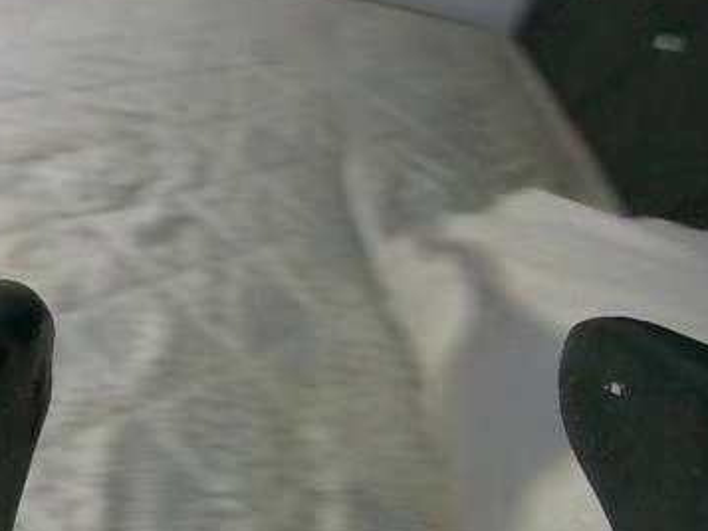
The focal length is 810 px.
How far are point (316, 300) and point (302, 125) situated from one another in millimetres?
291

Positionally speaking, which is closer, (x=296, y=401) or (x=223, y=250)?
(x=296, y=401)

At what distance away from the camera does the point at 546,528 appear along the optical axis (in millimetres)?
388

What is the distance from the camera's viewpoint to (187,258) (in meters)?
0.642

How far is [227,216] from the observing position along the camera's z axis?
2.316 ft

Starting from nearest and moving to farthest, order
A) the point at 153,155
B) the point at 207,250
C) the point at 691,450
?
the point at 691,450 < the point at 207,250 < the point at 153,155

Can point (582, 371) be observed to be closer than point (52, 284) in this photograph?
Yes

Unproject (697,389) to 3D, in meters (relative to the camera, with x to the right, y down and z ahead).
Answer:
(0.033, 0.012, 0.082)

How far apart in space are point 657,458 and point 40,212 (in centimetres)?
61.3

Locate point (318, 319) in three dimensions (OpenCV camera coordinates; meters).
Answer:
(-0.029, 0.043, 0.635)

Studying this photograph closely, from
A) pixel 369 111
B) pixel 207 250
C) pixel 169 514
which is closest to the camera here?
pixel 169 514

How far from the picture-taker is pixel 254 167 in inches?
30.91

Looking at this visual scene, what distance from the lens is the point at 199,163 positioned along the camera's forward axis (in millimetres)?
760

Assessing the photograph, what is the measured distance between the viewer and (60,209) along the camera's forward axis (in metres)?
0.638

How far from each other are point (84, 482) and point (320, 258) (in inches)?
12.27

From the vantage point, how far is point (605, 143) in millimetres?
1001

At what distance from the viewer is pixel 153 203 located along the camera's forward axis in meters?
0.687

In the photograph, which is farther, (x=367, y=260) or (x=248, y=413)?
(x=367, y=260)

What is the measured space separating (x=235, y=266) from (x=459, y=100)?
51.8 centimetres

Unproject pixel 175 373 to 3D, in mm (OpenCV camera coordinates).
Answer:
(-121, 74, 539)

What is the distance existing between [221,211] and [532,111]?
0.550m

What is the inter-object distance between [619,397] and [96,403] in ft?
1.481

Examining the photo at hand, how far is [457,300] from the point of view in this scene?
21.76 inches
